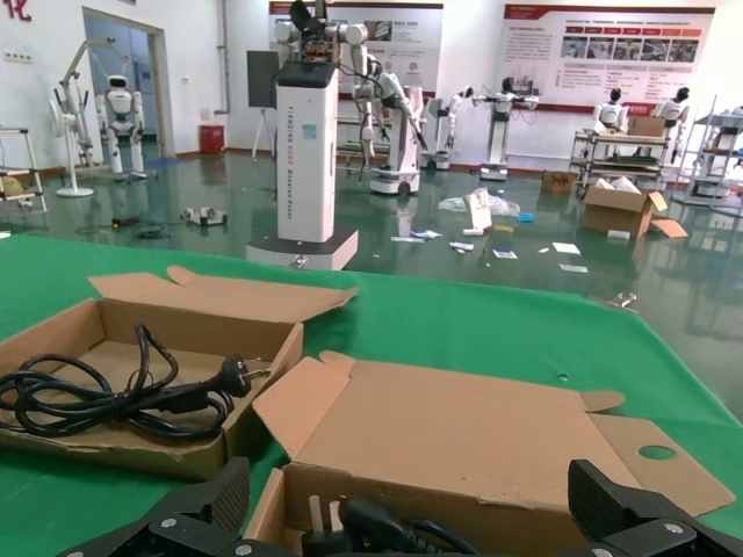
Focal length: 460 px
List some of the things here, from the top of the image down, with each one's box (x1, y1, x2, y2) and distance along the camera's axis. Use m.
white humanoid robot: [246, 0, 374, 270], 2.374 m
red and white poster: [269, 1, 443, 96], 6.514 m
red and white poster: [498, 5, 714, 114], 6.255 m
white humanoid robot: [355, 56, 426, 195], 5.712 m
white humanoid robot: [96, 75, 147, 181], 5.596 m
white humanoid robot: [474, 78, 539, 181], 6.802 m
white humanoid robot: [423, 87, 475, 171], 6.897 m
white humanoid robot: [651, 87, 690, 164], 5.833 m
white humanoid robot: [593, 88, 628, 132], 6.099 m
white standing fan: [49, 101, 94, 197], 5.192 m
red box: [200, 125, 225, 154], 7.005 m
open cardboard box: [583, 186, 687, 238], 4.629 m
clear plastic bag: [438, 195, 520, 217], 5.101 m
open cardboard box: [0, 267, 356, 479], 0.507 m
black power cable: [0, 324, 268, 441], 0.379 m
open cardboard box: [247, 353, 734, 556], 0.325 m
black power cable: [341, 495, 479, 555], 0.255 m

